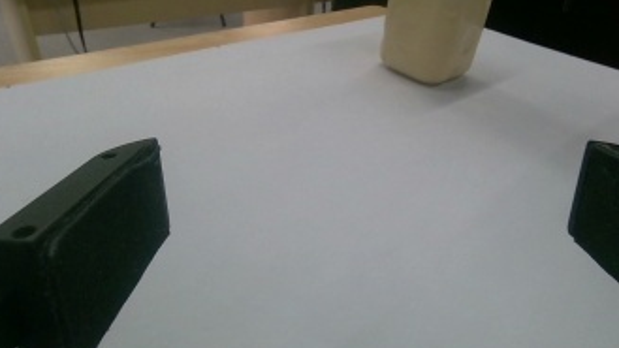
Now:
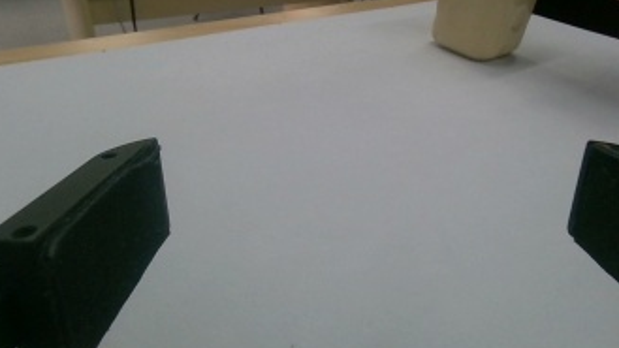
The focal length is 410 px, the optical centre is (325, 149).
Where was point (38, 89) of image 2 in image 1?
out of view
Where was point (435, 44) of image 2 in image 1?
[385, 66]
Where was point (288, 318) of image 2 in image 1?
out of view
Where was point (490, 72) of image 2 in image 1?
[440, 98]
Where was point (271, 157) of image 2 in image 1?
[188, 219]
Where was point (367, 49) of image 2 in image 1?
[312, 75]
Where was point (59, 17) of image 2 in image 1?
[2, 25]
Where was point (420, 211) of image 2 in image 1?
[354, 282]
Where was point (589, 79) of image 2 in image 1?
[541, 103]
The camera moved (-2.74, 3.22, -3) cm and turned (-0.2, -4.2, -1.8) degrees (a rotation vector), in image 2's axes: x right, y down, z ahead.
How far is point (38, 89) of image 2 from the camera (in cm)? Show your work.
In image 1: out of view, so can't triangulate
Estimated depth ~ 31.7 cm
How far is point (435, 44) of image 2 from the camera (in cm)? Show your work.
In image 1: (385, 66)
Lens distortion: small
Corrected for the turn = (385, 66) rotated by (0.2, 4.2, 1.8) degrees = (419, 66)
Shift in y = 66 - 44 = 22 px
Pixels from centre = 66 - 149 = -83 px
Depth = (focal length * move down - pixels from centre * move ahead) / shift = (410 * 3.22 - (-83) * (-3)) / 22 = (1320.2 - 249) / 22 = 1071.2 / 22 = 48.7 cm
